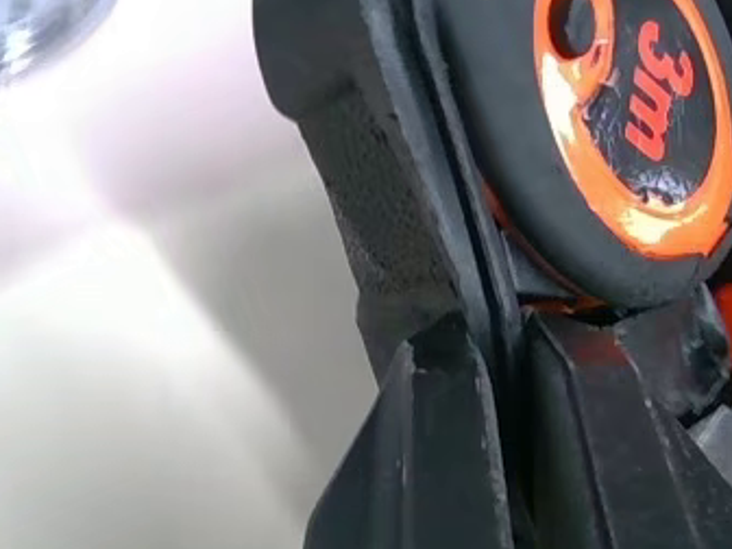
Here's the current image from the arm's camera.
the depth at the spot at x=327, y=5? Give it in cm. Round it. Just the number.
9
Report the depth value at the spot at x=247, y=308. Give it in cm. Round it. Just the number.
18
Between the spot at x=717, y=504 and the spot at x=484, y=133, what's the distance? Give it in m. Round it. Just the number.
0.05
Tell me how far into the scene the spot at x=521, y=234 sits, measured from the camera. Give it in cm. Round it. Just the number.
10
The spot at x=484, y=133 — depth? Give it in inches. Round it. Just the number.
4
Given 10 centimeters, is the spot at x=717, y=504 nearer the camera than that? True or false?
true
